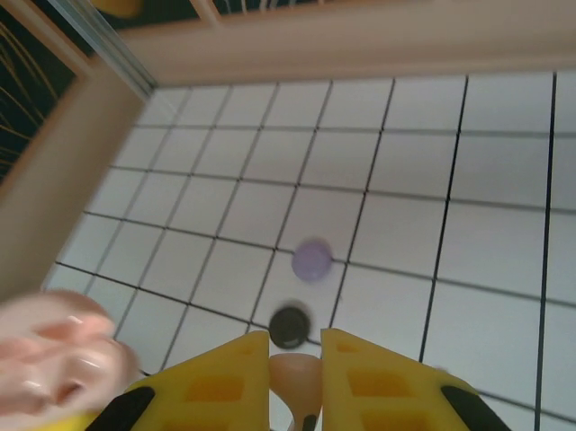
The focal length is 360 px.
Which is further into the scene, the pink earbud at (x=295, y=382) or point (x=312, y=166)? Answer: Point (x=312, y=166).
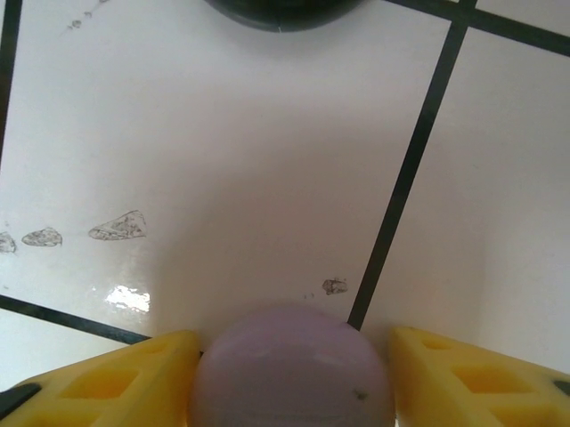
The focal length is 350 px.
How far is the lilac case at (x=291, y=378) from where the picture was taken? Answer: 75 millimeters.
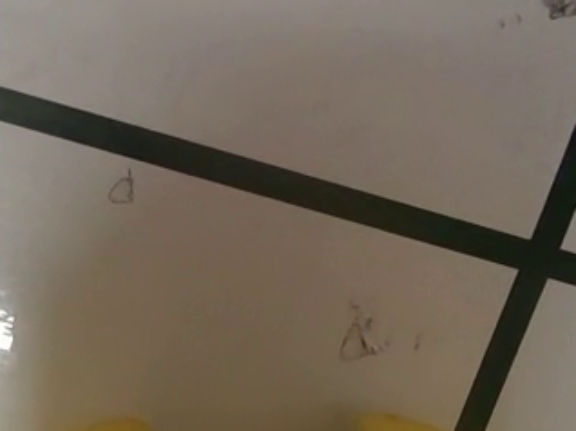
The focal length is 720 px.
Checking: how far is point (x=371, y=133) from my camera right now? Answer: 86 millimeters.
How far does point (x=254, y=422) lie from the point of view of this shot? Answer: 94 millimeters.
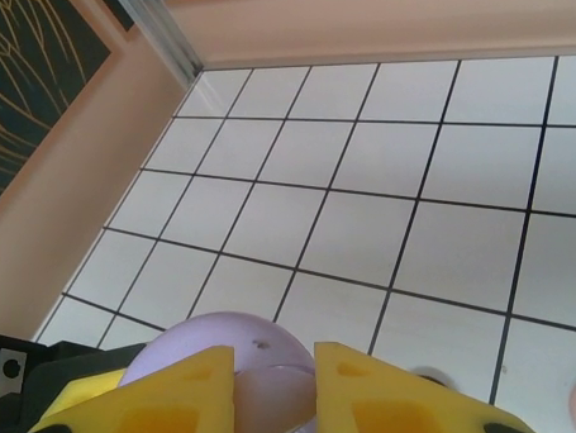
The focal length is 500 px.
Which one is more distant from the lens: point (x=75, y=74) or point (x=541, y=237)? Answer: Point (x=75, y=74).
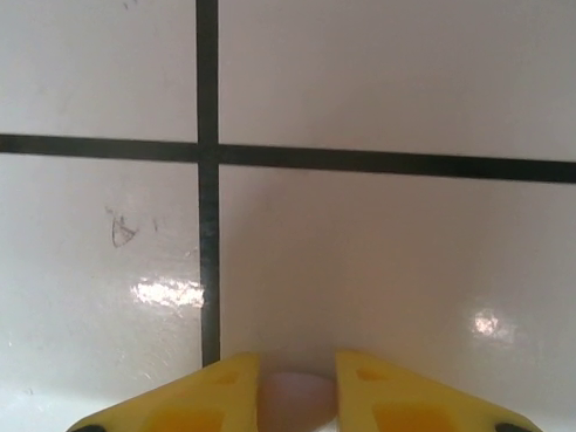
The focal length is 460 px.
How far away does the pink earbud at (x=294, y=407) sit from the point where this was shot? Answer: 92 millimeters.
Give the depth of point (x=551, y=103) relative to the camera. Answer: 76 millimeters.
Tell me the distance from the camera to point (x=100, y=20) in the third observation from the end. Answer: 80 millimeters.
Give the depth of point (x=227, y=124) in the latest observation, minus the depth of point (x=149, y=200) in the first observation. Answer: -523 millimeters.
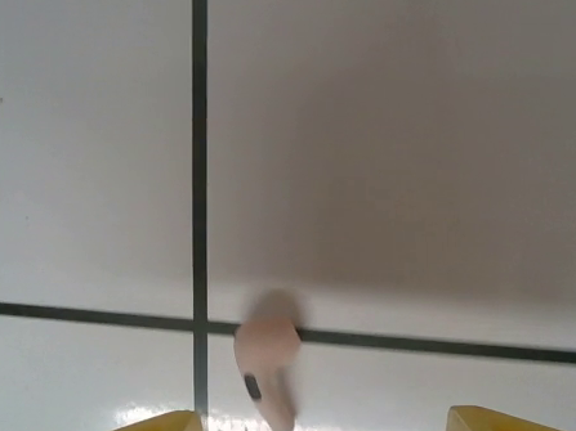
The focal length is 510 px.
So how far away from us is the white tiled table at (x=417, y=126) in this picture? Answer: 119 millimeters.
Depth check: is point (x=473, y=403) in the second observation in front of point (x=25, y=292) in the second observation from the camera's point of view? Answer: Yes.
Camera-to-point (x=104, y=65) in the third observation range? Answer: 81 millimeters.
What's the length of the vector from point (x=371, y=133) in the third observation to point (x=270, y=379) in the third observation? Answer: 34 millimeters.
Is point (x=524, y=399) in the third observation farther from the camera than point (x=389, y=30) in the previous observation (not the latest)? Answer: Yes.
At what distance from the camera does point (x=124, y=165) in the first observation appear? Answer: 677 millimeters.
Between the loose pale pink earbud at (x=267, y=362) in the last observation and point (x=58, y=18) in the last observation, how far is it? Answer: 101 millimeters.
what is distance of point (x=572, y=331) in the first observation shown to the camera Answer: 324 millimeters.
